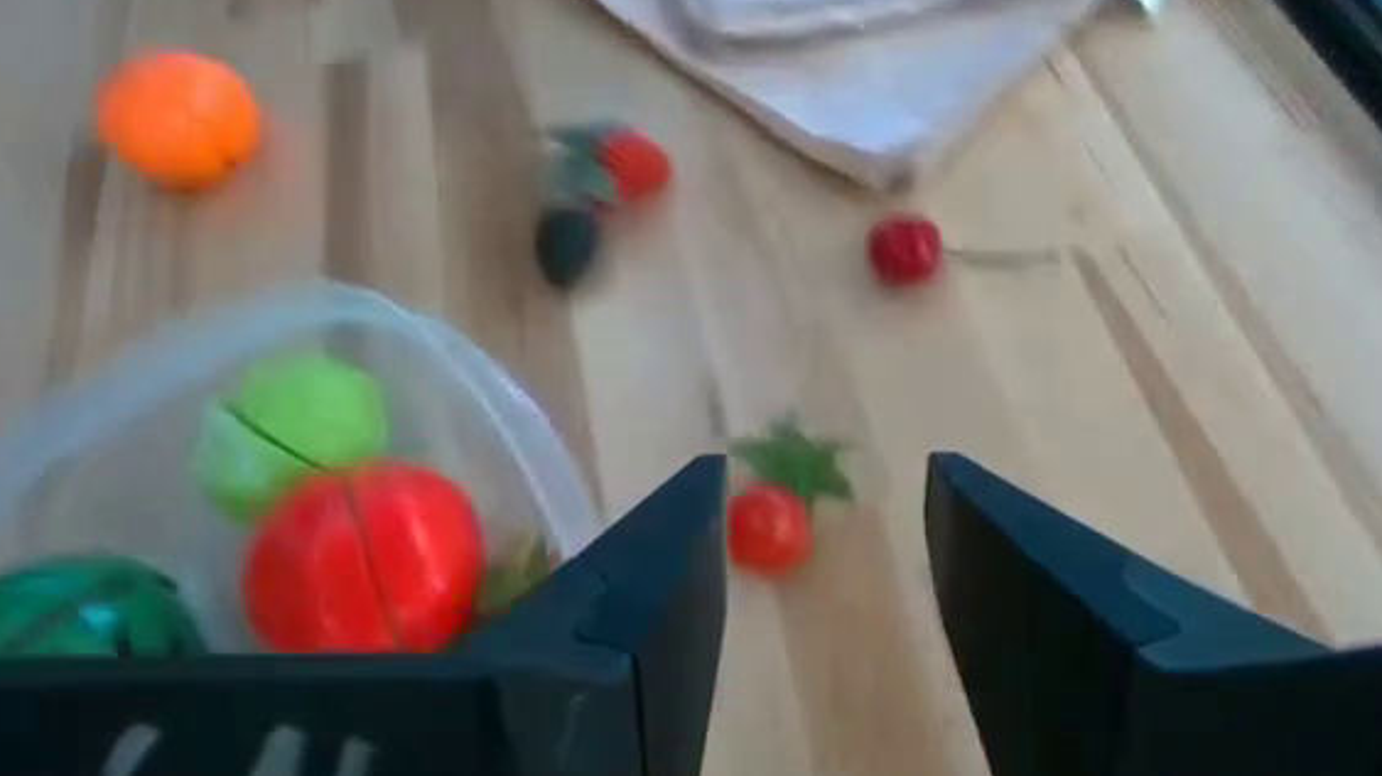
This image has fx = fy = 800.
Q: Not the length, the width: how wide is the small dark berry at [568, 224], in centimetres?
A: about 2.1cm
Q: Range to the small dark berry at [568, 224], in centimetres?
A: about 27.6cm
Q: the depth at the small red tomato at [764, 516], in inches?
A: about 9.0in
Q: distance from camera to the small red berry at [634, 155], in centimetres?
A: about 28.6cm
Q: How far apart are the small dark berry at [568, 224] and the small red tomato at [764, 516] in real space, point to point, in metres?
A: about 0.124m
